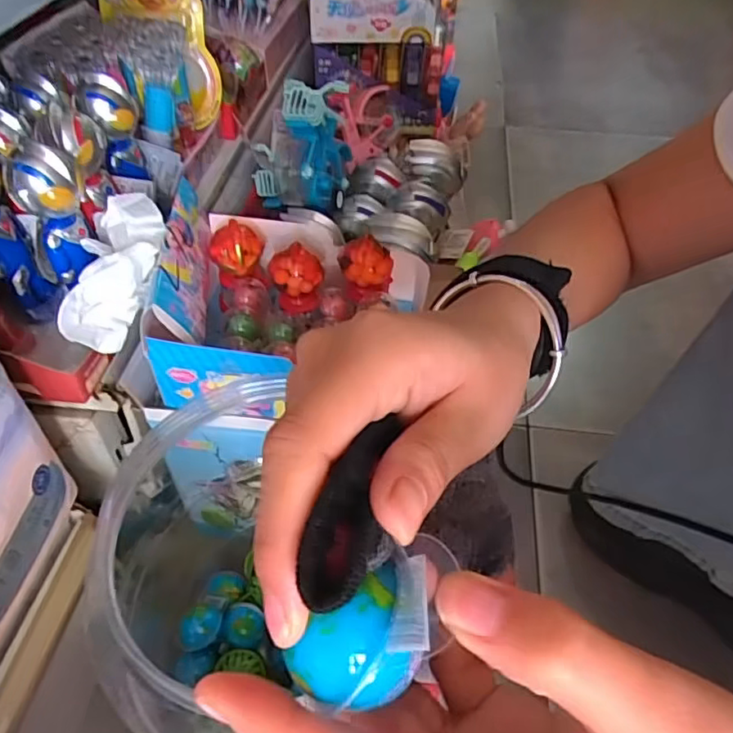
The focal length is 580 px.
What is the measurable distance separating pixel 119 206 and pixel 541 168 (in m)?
0.894

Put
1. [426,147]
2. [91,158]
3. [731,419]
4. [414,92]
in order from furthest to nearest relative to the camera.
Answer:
[414,92] > [426,147] > [91,158] > [731,419]

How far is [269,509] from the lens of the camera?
0.131m

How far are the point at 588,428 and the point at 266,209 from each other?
0.447 m

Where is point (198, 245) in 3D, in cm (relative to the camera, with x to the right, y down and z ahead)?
(-13.0, -9.4, 45.1)

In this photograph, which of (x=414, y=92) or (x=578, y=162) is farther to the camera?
(x=578, y=162)

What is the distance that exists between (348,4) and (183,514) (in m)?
0.647

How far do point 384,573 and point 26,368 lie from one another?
13.62 inches

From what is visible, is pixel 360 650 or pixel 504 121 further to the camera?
pixel 504 121

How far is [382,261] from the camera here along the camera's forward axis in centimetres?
45.5

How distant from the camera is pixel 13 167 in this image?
1.217ft

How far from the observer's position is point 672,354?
784 mm

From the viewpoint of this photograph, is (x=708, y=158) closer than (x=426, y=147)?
Yes

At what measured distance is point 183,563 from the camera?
577mm

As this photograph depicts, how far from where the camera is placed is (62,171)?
382mm

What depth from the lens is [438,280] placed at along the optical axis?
0.571 m

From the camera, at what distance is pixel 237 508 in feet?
1.784

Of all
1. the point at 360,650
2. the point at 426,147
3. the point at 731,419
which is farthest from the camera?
the point at 426,147

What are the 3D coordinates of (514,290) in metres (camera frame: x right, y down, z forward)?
(0.060, -0.030, 0.235)

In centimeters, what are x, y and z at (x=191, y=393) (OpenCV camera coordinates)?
(-12.8, 2.0, 42.6)

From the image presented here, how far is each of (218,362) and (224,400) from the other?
4.0 cm

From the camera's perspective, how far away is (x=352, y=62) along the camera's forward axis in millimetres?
801

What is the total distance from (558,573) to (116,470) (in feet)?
1.389
